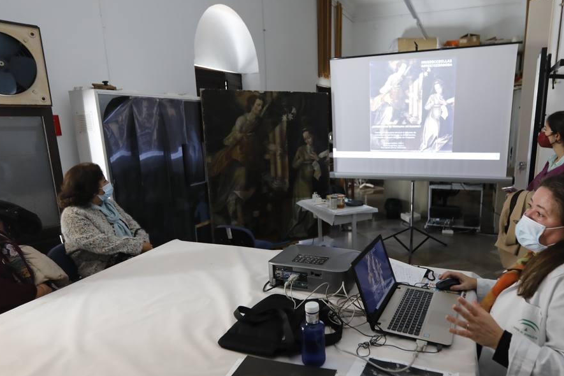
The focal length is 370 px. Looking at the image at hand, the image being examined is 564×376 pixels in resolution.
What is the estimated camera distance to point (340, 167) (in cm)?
380

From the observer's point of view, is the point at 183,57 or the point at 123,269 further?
the point at 183,57

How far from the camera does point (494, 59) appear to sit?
9.53 ft

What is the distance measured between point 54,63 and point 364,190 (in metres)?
5.52

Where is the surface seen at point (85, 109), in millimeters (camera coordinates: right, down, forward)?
(-1373, -550, 2798)

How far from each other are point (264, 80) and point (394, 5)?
13.8ft

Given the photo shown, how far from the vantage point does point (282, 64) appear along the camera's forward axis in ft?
17.9

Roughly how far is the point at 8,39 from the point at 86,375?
226 centimetres

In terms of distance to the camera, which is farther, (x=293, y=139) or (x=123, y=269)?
(x=293, y=139)

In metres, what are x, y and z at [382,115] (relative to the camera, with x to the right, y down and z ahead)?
(0.97, -0.68, 3.44)

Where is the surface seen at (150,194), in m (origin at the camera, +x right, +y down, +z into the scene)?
(-1.10, 0.06, 3.28)

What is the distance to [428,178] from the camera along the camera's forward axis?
130 inches

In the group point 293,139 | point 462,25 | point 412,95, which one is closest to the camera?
point 412,95

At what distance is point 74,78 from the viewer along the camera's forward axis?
2.89 metres

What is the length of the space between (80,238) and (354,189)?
4.24m

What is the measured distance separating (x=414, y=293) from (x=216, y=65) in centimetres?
417

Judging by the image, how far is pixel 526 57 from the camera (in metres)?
3.67

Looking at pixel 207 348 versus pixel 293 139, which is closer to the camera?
pixel 207 348

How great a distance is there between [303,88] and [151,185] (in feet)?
11.6

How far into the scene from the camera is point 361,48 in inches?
318

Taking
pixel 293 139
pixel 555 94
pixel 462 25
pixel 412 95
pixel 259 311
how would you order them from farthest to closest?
pixel 462 25
pixel 293 139
pixel 412 95
pixel 555 94
pixel 259 311

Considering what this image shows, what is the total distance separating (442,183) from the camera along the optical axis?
4.67 metres

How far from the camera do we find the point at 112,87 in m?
2.85
